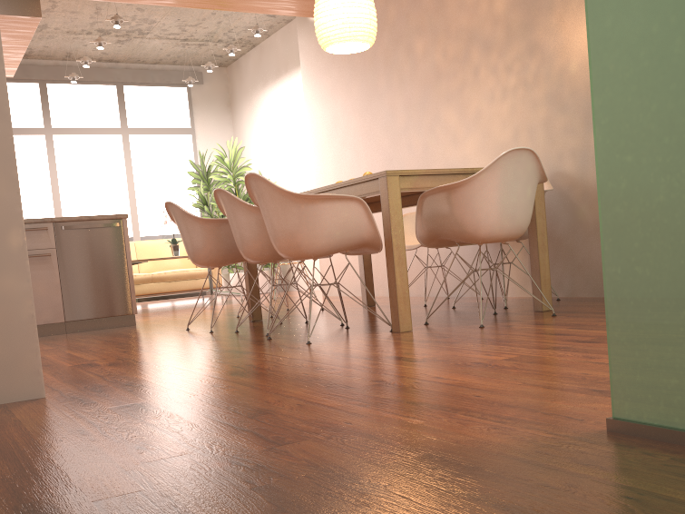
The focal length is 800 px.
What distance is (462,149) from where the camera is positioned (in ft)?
20.5

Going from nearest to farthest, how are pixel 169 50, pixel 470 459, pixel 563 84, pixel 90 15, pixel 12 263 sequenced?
pixel 470 459
pixel 12 263
pixel 563 84
pixel 90 15
pixel 169 50

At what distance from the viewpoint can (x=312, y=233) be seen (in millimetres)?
3961

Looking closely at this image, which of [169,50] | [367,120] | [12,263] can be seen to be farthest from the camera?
[169,50]

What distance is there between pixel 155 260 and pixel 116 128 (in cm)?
375

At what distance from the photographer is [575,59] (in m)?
5.15

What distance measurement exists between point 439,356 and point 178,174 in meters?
9.57

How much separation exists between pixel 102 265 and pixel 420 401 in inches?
189

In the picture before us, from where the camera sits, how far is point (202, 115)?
12.3 metres

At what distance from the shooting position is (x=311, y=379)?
2730 millimetres

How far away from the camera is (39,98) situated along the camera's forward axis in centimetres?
1119

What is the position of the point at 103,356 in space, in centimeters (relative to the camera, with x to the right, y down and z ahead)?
(-124, 52, 421)

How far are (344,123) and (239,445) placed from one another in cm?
632

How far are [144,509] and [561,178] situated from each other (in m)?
4.44

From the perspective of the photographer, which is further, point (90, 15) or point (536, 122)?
point (90, 15)

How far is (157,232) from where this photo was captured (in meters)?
11.8

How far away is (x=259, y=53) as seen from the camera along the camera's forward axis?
37.1ft

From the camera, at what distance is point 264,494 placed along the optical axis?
141 centimetres

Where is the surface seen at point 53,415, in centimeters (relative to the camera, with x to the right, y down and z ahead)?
(-89, 49, 249)

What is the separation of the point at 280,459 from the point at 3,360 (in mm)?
1595

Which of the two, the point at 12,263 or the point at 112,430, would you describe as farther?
the point at 12,263

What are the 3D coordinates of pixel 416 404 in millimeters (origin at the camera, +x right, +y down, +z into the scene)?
(197, 392, 2100)
